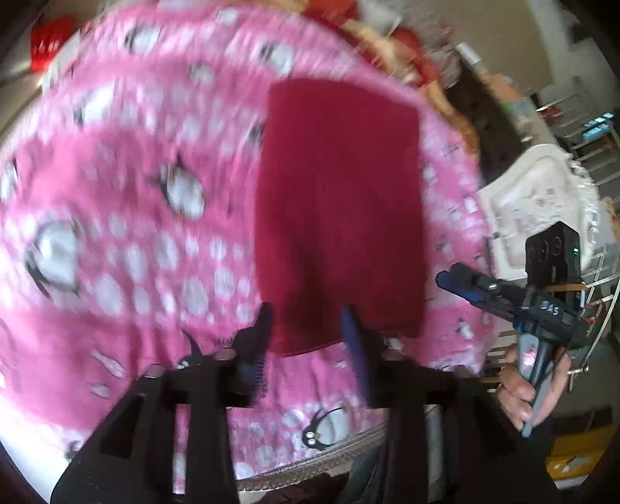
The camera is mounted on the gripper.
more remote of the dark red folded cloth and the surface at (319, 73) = the surface at (319, 73)
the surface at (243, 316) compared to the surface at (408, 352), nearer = the surface at (243, 316)
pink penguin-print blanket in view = yes
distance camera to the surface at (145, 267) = 5.0 inches
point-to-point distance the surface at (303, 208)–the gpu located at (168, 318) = not in this picture
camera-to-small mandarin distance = small mandarin not found
